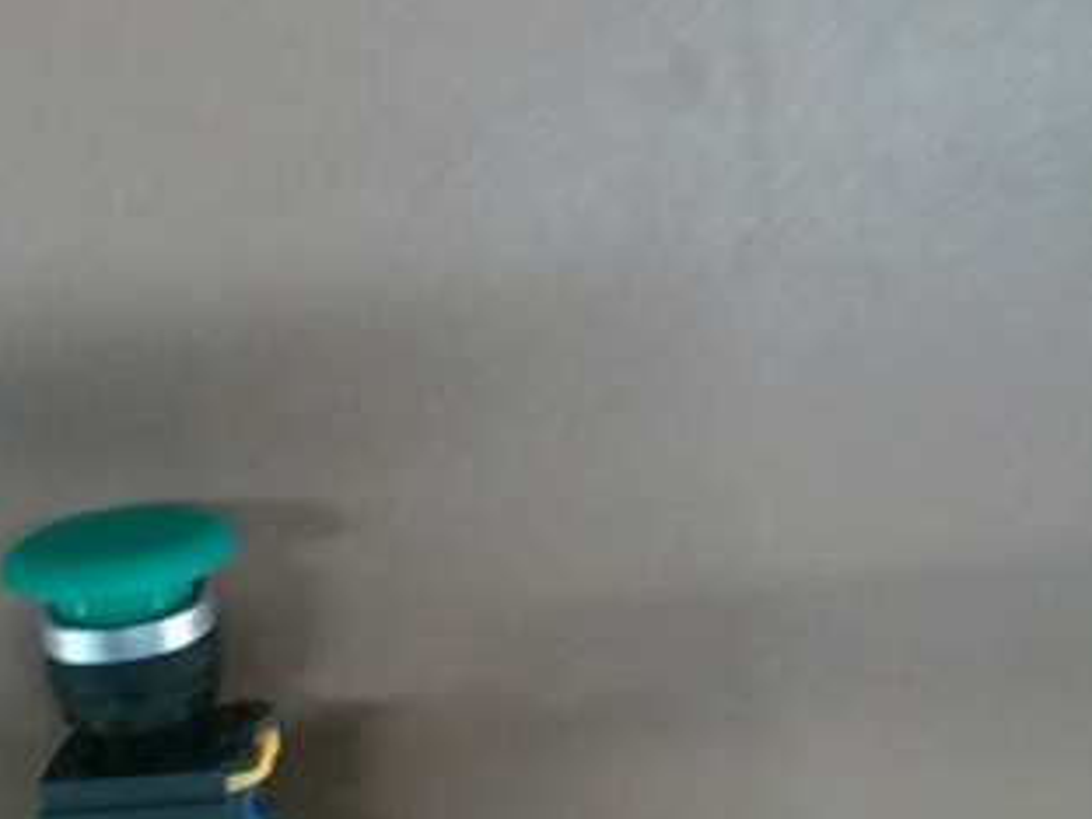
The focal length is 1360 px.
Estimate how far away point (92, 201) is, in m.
0.237
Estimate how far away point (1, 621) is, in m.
0.247
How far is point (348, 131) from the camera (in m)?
0.234
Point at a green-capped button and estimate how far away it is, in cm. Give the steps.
Position in the image: (110, 568)
Edges: (5, 583), (237, 550)
Size in pixels = √((237 − 5)² + (583 − 550)²) = 234 px
Real size ≈ 3.7 cm
Depth = focal length × real size ÷ size in pixels = 1360 × 3.7 ÷ 234 = 21.5 cm
